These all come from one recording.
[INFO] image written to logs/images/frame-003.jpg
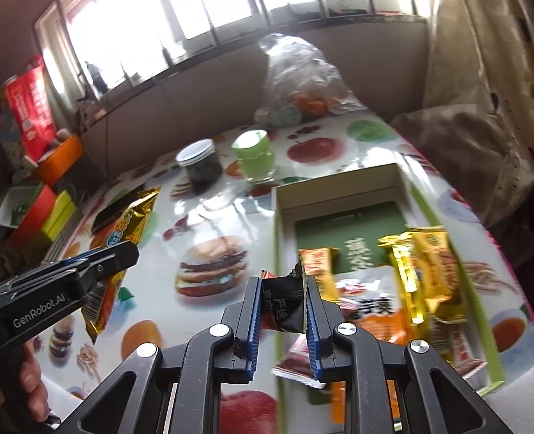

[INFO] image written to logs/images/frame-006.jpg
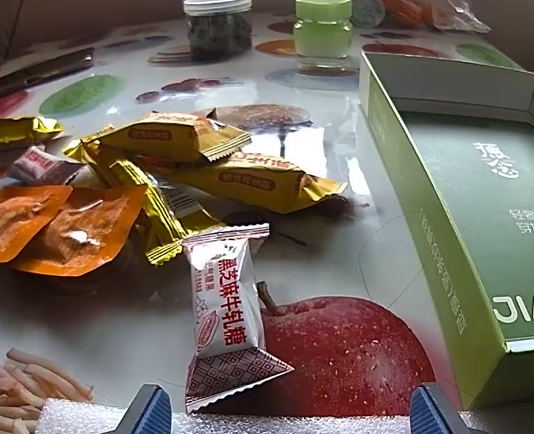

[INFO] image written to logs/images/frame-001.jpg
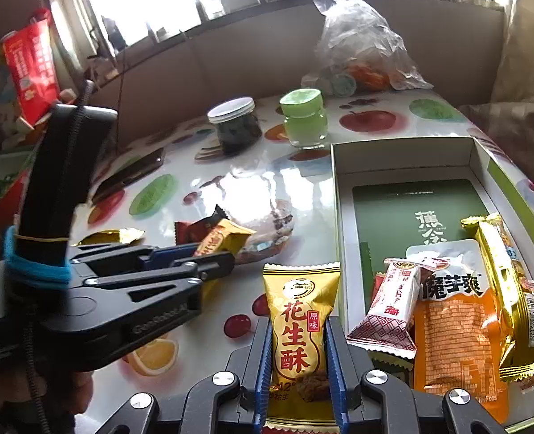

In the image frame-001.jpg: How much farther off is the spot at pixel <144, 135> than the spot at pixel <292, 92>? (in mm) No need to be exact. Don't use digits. three hundred thirty-four millimetres
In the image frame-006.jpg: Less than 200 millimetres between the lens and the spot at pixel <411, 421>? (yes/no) yes
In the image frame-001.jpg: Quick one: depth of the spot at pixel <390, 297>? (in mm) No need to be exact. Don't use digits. one hundred twenty millimetres
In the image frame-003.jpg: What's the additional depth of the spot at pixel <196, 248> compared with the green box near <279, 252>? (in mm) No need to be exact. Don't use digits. seventy-three millimetres
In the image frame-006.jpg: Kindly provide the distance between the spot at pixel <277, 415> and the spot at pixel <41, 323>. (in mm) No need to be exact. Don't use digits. one hundred six millimetres
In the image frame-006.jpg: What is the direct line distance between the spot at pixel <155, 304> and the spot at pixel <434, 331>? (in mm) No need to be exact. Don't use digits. one hundred seven millimetres
